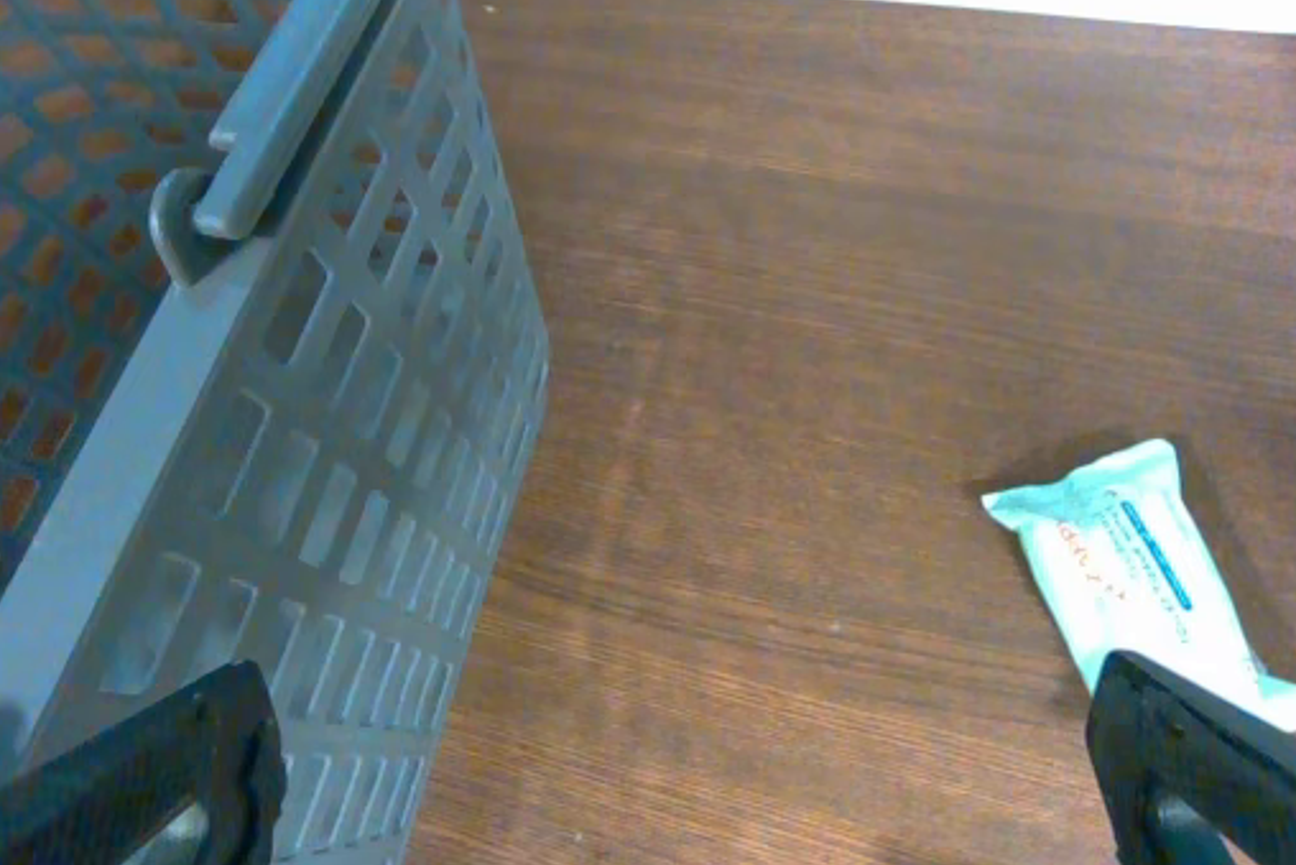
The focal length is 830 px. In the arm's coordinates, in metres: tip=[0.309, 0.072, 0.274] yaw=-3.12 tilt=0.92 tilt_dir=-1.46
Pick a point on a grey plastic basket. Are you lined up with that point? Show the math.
Grey plastic basket: pixel (264, 521)
Going straight down, the gripper lands at: (766, 786)
Offset right in the image ~ -0.106 m
Offset up in the image ~ 0.049 m
Image right, in the arm's axes = (cos(yaw), sin(yaw)) = (cos(-3.12), sin(-3.12)) = (-1.000, -0.022)
Image up, in the arm's axes = (-sin(yaw), cos(yaw)) = (0.022, -1.000)
Move = offset right * image right + offset up * image up = -0.106 * (-1.000, -0.022) + 0.049 * (0.022, -1.000) = (0.107, -0.047) m
Target = tip + move = (0.309, 0.072) + (0.107, -0.047) = (0.416, 0.025) m
Length of the move = sqrt(0.107**2 + (-0.047)**2) = 0.117 m
Lined up (within 0.02 m)? 0.117 >= 0.02, so no
